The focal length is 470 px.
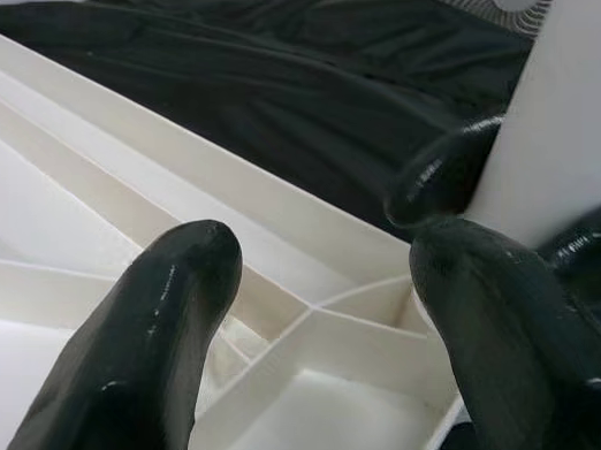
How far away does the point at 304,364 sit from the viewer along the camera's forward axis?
0.564ft

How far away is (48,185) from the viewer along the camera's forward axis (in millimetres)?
251

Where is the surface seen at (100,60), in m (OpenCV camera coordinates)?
(-0.163, -0.135, 0.371)

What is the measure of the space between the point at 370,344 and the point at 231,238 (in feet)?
0.28

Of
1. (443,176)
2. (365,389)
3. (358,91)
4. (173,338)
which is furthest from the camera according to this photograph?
(358,91)

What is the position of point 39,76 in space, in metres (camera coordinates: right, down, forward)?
(-0.177, -0.101, 0.307)

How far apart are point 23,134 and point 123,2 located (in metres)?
0.30

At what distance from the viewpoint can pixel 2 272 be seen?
7.01 inches

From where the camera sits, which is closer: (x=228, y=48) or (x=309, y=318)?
(x=309, y=318)

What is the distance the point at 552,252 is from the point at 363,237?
3.53 inches

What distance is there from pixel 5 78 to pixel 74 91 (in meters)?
0.07

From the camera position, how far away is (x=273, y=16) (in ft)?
1.59

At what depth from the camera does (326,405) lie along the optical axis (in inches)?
6.42

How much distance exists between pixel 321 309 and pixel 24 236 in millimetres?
152

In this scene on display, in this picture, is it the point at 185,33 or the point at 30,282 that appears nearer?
the point at 30,282

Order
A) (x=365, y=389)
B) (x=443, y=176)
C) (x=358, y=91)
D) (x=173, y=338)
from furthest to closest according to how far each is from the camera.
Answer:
(x=358, y=91) > (x=365, y=389) > (x=443, y=176) > (x=173, y=338)

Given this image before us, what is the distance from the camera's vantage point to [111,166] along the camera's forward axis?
258 millimetres

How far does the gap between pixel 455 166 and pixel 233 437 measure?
106 millimetres

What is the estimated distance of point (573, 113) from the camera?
0.11m

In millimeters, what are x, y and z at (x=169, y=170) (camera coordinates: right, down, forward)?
(-74, -31, 262)

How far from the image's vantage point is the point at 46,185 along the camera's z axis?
0.25 metres

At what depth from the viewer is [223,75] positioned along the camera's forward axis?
0.37 m

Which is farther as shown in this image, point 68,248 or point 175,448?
point 68,248
